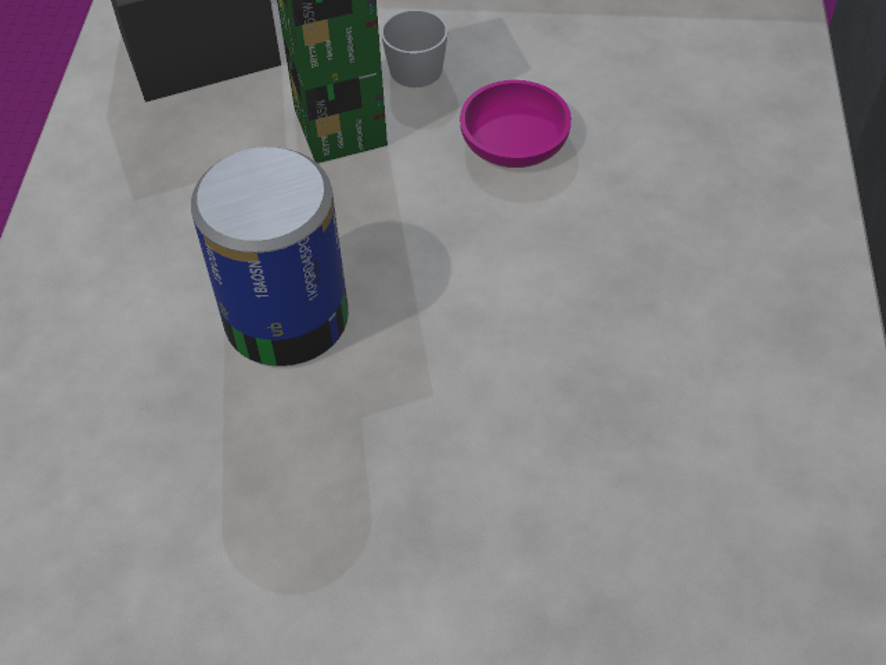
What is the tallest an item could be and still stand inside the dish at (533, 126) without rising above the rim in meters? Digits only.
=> 0.014
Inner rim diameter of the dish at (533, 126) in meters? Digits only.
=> 0.067
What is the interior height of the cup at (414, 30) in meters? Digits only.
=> 0.032
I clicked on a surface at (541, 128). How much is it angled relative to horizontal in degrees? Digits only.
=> 0
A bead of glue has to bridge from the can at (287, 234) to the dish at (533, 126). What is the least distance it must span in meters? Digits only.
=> 0.132
